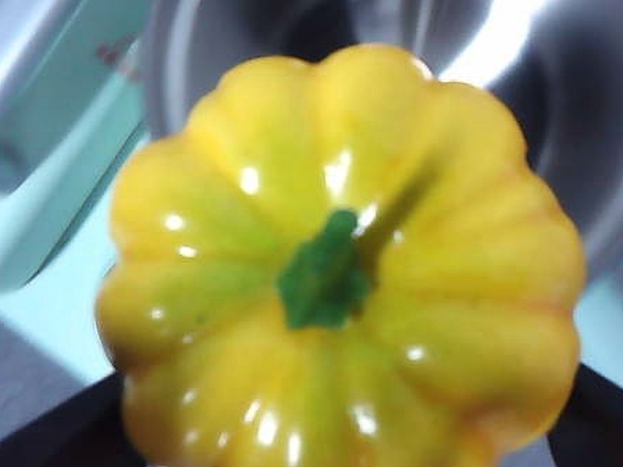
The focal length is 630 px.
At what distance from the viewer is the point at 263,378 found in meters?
0.088

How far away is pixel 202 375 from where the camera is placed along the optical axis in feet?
0.290

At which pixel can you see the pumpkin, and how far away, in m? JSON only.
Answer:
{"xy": [340, 284], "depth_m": 0.090}

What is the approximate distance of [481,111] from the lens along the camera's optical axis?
0.098 m

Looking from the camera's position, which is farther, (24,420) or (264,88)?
(24,420)

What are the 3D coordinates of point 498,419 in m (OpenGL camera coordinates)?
(0.026, -0.026, -0.086)

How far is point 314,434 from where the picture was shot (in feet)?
0.274

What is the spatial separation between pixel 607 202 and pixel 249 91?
0.393 ft

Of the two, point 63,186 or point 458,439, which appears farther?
point 63,186

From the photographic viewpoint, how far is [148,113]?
0.181 metres

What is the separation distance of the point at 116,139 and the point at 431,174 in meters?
0.197

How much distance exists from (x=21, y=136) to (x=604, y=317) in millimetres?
271

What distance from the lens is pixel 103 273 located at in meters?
0.276

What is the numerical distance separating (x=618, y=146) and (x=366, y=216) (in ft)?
0.381

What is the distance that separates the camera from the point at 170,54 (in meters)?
0.190

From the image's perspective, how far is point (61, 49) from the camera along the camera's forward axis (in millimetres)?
231

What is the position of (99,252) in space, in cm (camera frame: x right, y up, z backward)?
(-9.1, -0.8, -27.7)

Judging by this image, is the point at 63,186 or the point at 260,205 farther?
the point at 63,186
